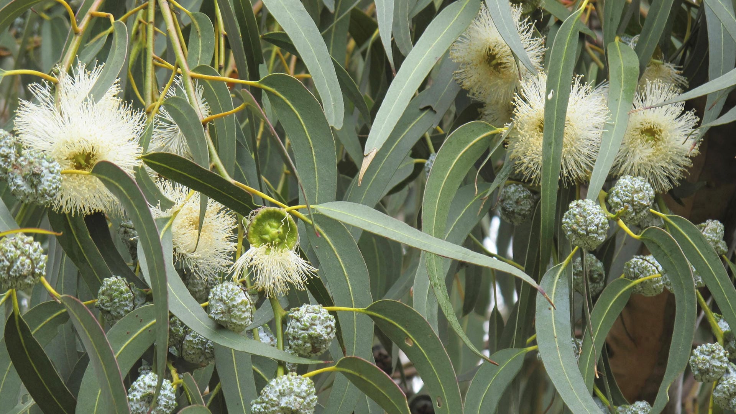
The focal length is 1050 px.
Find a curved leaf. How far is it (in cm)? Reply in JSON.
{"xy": [555, 124], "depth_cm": 44.7}
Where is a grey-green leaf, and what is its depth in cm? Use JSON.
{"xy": [147, 247], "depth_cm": 37.6}
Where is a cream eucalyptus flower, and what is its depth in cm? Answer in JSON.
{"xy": [81, 135], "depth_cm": 42.4}
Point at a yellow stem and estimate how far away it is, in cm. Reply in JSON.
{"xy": [710, 318], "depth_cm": 47.4}
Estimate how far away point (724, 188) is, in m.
0.600
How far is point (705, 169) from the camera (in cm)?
60.0
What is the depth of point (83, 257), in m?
0.445
